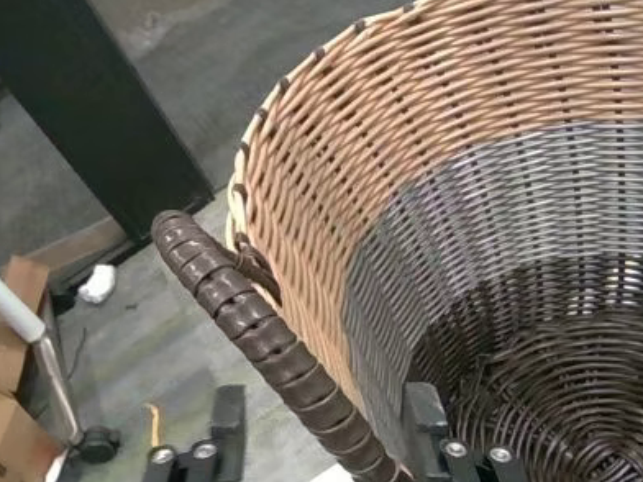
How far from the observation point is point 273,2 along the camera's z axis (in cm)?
186.1

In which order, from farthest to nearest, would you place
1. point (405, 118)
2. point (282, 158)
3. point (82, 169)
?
point (82, 169) > point (405, 118) > point (282, 158)

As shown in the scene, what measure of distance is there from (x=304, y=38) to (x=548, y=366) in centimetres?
162.7

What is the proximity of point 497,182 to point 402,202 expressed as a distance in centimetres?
8.0

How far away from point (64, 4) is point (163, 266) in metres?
0.740

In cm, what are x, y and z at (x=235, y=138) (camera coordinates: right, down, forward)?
(-27.1, -32.1, 199.9)

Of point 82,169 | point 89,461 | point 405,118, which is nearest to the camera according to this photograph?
point 405,118

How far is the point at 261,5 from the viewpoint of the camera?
184.6 centimetres

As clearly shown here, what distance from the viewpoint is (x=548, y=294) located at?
1.770 ft

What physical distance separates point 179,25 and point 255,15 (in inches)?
9.04

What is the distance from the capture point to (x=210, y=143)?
6.449 ft

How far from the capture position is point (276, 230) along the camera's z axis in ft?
1.110

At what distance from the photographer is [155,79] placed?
70.40 inches

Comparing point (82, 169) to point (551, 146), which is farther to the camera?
point (82, 169)

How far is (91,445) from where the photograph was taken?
4.455ft

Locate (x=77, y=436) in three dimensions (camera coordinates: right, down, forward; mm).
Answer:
(-542, 437, 1401)

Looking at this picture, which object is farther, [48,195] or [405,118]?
[48,195]

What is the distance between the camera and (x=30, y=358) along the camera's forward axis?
1.633m

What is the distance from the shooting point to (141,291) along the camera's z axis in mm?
1778

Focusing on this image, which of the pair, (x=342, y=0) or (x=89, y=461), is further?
(x=342, y=0)

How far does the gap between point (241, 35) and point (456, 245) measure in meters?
1.507

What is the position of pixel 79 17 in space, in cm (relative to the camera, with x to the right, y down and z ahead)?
(-61.0, -56.5, 157.1)

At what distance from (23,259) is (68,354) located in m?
0.288
